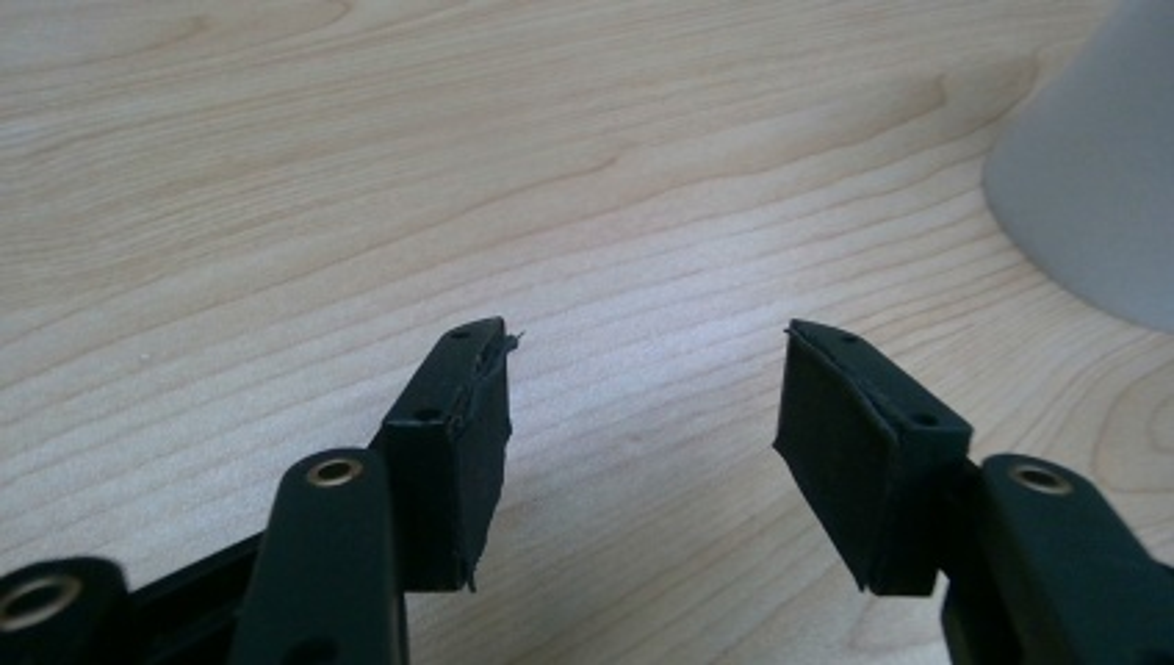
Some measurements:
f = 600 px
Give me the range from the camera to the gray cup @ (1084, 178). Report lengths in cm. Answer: 16 centimetres
